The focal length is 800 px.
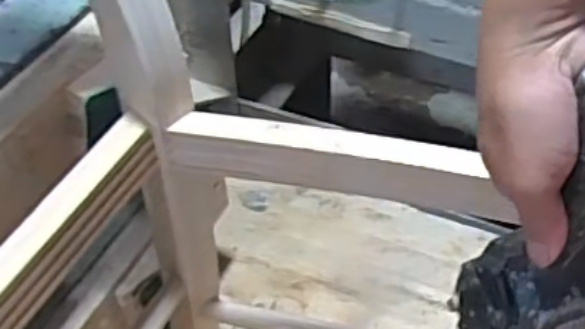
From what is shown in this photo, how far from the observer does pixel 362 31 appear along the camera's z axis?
92.2 cm

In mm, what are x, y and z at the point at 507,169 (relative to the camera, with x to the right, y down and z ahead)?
(102, 3, 372)

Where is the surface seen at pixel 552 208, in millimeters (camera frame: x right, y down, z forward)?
(131, 23, 394)

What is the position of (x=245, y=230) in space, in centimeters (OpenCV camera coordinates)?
(-5.4, 8.0, 103.6)

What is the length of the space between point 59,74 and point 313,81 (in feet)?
2.254

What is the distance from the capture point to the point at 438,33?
0.867m

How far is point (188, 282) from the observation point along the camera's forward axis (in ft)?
2.448

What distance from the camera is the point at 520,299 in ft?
1.434

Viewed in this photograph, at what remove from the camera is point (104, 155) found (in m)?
0.588

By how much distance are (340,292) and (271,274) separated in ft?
0.285

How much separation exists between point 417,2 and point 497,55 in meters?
0.506

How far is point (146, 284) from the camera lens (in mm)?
787

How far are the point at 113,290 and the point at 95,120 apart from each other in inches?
8.46

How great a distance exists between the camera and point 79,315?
747mm

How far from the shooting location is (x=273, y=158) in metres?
0.591

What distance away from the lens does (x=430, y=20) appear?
0.861 metres

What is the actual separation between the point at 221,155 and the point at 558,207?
0.915 ft
